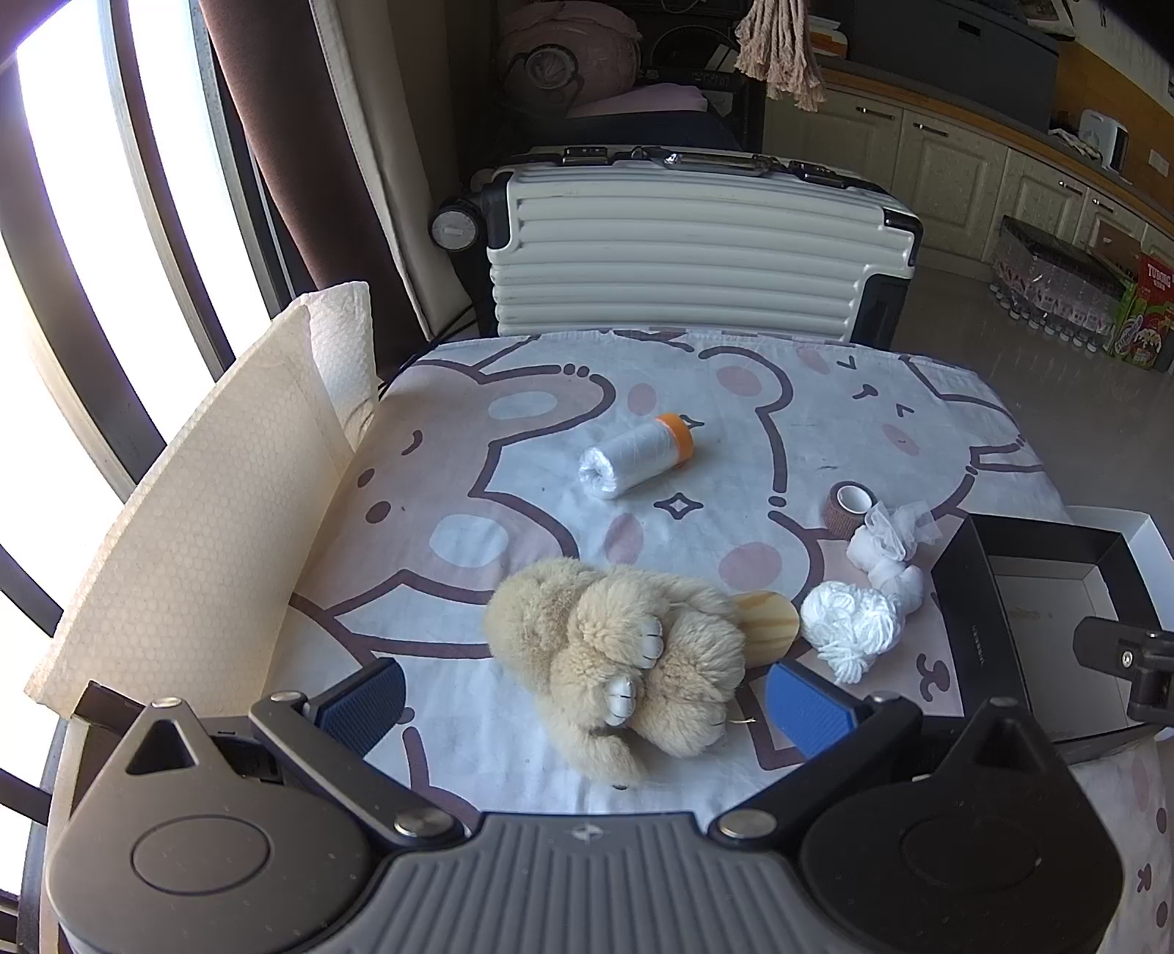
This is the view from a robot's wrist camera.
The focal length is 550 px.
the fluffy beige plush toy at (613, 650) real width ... 11.9 cm
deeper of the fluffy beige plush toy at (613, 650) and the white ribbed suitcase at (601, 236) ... The white ribbed suitcase
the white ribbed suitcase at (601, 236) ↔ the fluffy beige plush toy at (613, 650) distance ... 42.8 cm
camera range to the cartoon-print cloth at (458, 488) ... 45.0 cm
